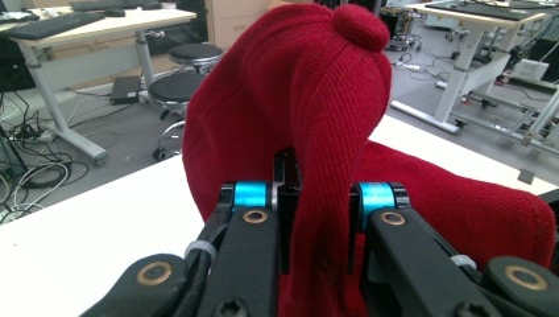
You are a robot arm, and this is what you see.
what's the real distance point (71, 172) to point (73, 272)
4.5 feet
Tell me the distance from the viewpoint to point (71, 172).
4.7 feet
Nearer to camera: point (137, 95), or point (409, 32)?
point (137, 95)
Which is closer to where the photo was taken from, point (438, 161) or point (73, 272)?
point (73, 272)
